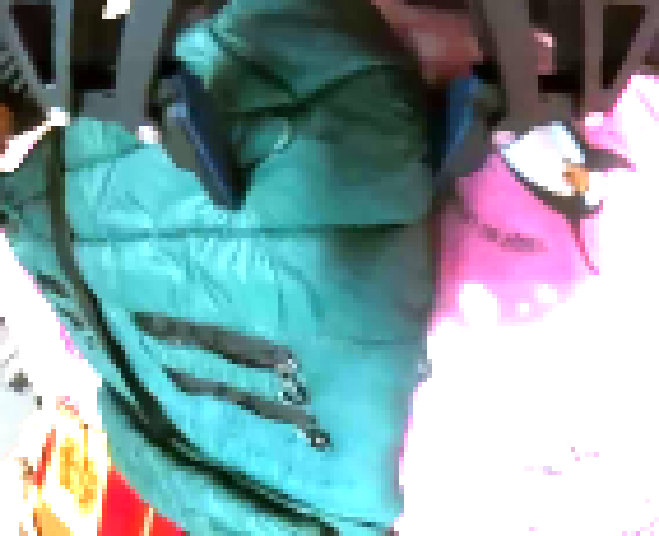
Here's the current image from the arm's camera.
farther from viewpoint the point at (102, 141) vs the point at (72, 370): point at (72, 370)
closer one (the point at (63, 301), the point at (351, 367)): point at (351, 367)
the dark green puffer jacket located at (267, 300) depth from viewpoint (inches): 5
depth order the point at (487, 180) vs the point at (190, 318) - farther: point at (190, 318)
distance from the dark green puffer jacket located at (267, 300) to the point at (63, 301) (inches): 12
